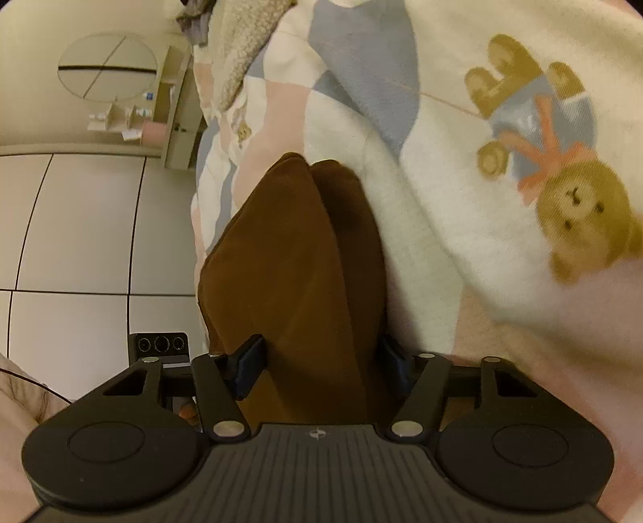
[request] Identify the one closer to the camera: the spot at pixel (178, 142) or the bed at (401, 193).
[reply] the bed at (401, 193)
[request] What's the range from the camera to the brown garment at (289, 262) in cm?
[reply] 12.3 cm
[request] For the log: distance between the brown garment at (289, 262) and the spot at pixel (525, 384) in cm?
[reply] 9.9 cm
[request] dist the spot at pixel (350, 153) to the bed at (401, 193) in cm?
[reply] 3.8 cm
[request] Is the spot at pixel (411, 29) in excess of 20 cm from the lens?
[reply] no
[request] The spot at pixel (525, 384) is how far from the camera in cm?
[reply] 7.1 cm
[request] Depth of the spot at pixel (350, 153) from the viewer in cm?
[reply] 14.0 cm
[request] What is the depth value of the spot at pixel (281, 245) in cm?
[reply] 12.7 cm
